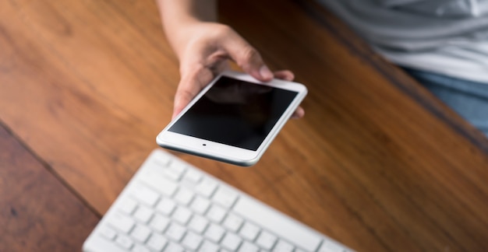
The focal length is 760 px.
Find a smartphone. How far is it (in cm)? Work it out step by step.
Pixel: (234, 119)
Endpoints: (160, 145), (305, 91)
Apparent size = √((305 − 160)² + (145 − 91)²) = 155 px
Actual size ≈ 10.8 cm
Distance = focal length × actual size ÷ apparent size = 760 × 10.8 ÷ 155 = 53.0 cm
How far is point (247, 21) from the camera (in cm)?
65.2
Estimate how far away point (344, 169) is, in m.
0.582
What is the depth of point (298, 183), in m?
0.577
